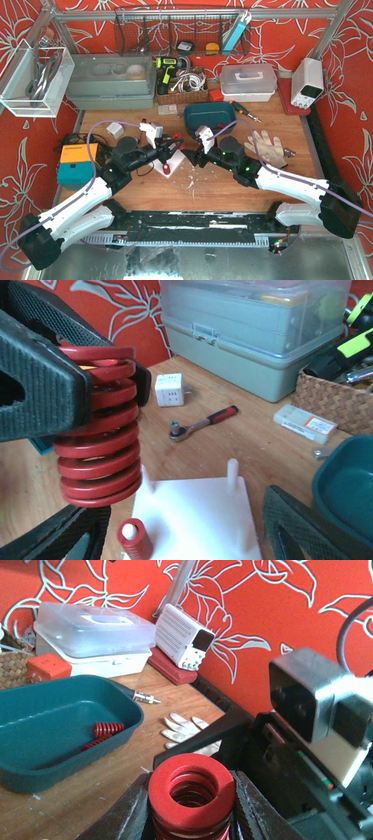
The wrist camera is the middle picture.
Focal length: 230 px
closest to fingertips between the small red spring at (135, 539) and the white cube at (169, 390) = The small red spring.
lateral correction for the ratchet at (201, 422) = Right.
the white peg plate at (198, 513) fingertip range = 23 cm.
